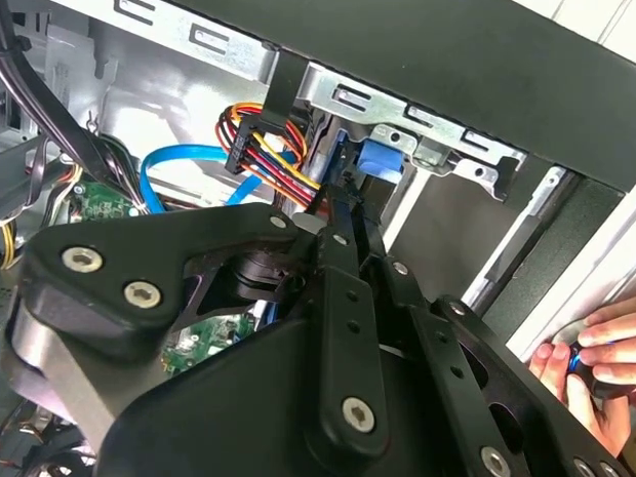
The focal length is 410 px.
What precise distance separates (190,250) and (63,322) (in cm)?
2.7

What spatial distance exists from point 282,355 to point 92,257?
0.126ft

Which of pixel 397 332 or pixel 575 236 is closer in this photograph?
pixel 397 332

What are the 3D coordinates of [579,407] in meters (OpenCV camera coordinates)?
(0.237, 0.154, 0.366)

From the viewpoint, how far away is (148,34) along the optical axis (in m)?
0.121

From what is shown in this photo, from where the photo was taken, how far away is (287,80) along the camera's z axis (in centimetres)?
12.8

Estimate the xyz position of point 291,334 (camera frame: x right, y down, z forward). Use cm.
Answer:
(-0.5, 2.0, 8.3)

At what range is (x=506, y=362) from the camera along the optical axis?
102 mm

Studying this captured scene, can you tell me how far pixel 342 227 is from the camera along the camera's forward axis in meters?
0.125

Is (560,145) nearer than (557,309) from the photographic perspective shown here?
Yes

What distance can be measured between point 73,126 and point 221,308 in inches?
5.01

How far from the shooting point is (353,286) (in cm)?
9.5

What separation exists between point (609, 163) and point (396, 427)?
4.84 inches

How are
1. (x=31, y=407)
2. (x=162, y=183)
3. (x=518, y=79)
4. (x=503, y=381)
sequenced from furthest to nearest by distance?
(x=31, y=407) → (x=162, y=183) → (x=518, y=79) → (x=503, y=381)

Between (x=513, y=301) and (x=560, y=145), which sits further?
(x=513, y=301)

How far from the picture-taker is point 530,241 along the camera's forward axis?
15.5 cm

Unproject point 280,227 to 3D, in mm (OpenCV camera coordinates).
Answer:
(-10, -3, 111)

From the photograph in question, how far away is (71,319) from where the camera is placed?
6.5 centimetres

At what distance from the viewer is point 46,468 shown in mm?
339

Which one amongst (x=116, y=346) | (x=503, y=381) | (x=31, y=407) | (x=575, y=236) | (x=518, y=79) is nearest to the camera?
(x=116, y=346)

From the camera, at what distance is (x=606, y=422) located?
0.377m

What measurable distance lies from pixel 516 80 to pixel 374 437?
4.53 inches

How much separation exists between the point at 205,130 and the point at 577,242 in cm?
24.9
